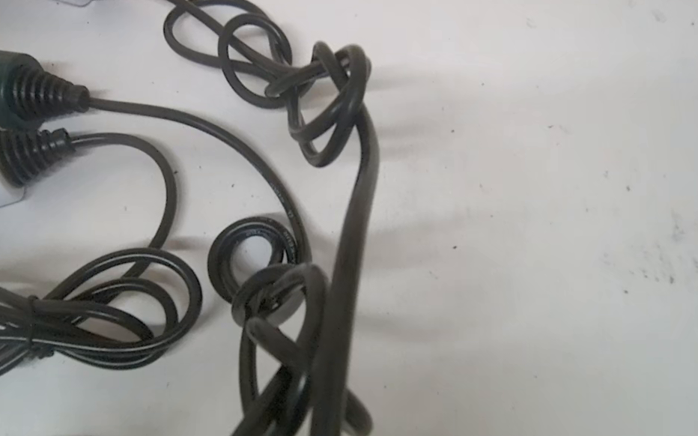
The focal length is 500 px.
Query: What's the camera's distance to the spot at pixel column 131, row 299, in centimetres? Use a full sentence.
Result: From the viewpoint of this photo, the spot at pixel column 131, row 299 is 19.3 centimetres away.
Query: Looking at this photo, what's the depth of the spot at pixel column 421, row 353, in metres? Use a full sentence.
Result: The depth of the spot at pixel column 421, row 353 is 0.179 metres.
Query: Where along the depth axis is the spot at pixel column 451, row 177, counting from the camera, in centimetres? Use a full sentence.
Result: In this image, the depth of the spot at pixel column 451, row 177 is roughly 21.3 centimetres.
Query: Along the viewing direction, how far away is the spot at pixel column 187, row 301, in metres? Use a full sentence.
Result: Relative to the camera, the spot at pixel column 187, row 301 sits at a depth of 0.194 metres.
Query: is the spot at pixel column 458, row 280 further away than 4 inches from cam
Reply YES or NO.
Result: YES
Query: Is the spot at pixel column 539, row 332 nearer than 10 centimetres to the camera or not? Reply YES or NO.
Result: NO
